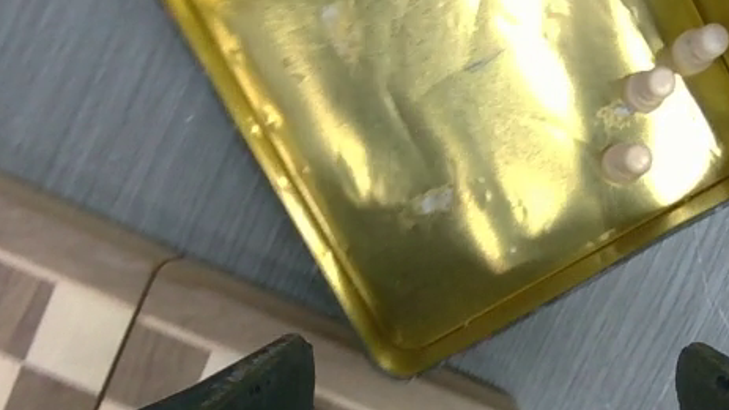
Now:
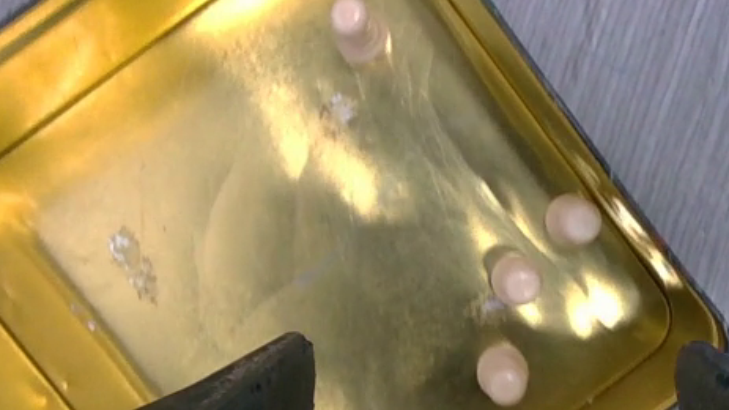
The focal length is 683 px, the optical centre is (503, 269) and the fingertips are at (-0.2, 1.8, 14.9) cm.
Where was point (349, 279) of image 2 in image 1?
[510, 73]
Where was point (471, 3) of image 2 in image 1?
out of view
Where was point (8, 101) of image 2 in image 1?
out of view
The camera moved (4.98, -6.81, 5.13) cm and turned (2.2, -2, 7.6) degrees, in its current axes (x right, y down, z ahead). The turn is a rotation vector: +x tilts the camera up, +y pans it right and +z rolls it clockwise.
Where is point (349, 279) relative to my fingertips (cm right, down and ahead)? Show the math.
Match in image 1: (510, 73)
Lens distortion: small
Without the rotation = (510, 73) rotated by (-2.2, 2, -7.6) degrees = (510, 100)
Parallax in y = 100 − 279 = -179 px
Pixels from centre = 100 − 269 = -169 px
Depth = (focal length × move down − pixels from centre × move ahead) ÷ parallax = (683 × (-6.81) − (-169) × 5.13) ÷ (-179) = (-4651.23 − (-866.97)) ÷ (-179) = -3784.26 ÷ (-179) = 21.1 cm
Right of the camera = (x − centre x) × depth ÷ focal length = (349 − 503) × 21.1 ÷ 683 = -4.8 cm
Down from the camera = (y − centre y) × depth ÷ focal length = (279 − 269) × 21.1 ÷ 683 = 0.3 cm
From the fingertips = (right, down, depth) − fingertips = (-4.8, 0.3, 21.1) − (-0.2, 1.8, 14.9) = (-4.6, -1.5, 6.2) cm
Between the fingers? no
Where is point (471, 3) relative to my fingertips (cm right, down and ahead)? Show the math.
Match in image 1: out of view, so can't triangulate
Depth by eye ≈ 18.1 cm
Right of the camera = (x − centre x) × depth ÷ focal length = (471 − 503) × 18.1 ÷ 683 = -0.8 cm
Down from the camera = (y − centre y) × depth ÷ focal length = (3 − 269) × 18.1 ÷ 683 = -7.0 cm
From the fingertips = (right, down, depth) − fingertips = (-0.8, -7.0, 18.1) − (-0.2, 1.8, 14.9) = (-0.6, -8.8, 3.2) cm
Between the fingers? no
